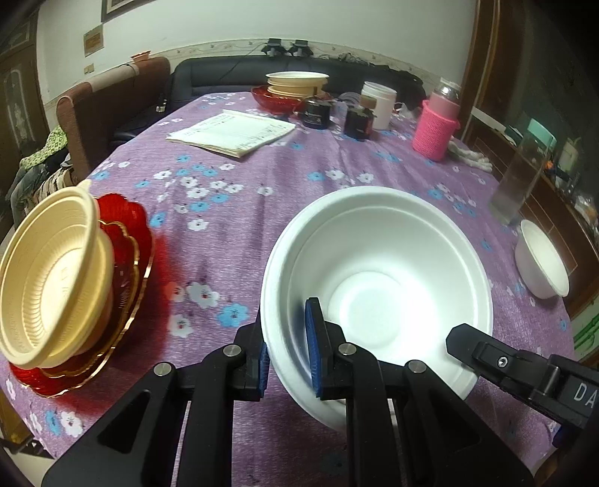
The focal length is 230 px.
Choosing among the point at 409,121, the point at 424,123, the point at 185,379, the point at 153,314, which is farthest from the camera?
the point at 409,121

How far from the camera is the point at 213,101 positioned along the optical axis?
0.529 meters

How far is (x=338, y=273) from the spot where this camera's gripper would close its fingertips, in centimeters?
3.6

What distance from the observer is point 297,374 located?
0.075m

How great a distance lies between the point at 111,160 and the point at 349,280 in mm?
420

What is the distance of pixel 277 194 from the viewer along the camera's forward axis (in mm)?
264

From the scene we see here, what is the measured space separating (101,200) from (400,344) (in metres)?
0.289

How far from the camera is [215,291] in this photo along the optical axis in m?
0.178

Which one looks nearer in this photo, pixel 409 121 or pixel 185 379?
pixel 185 379

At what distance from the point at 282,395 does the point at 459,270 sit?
0.138 meters

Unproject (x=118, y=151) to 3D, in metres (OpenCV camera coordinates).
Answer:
(-0.318, -0.175, 0.319)

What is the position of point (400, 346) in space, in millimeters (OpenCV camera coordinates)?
(70, 63, 122)

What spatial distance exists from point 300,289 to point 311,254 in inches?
0.75

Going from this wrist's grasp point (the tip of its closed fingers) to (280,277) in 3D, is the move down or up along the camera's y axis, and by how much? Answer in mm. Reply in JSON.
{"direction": "up", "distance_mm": 21}

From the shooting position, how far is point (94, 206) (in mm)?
110

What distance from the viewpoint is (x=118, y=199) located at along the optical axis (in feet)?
0.581

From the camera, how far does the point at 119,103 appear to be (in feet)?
2.949

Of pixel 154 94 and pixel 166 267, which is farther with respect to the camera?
pixel 154 94

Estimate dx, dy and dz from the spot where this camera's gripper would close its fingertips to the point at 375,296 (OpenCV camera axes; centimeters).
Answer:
(5.5, -0.2, 0.7)

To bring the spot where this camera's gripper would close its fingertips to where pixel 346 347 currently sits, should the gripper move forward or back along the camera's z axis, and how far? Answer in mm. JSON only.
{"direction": "back", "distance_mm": 54}

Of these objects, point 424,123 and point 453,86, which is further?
point 424,123

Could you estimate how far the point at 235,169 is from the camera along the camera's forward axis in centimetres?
29.7

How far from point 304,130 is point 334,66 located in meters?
1.213

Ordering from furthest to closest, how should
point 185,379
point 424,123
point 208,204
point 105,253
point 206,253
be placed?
point 424,123 > point 208,204 > point 206,253 > point 105,253 > point 185,379

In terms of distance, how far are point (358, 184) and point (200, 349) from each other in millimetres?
270

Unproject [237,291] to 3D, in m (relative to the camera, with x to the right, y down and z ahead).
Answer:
(-0.041, 0.037, 0.180)

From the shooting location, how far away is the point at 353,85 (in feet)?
3.843
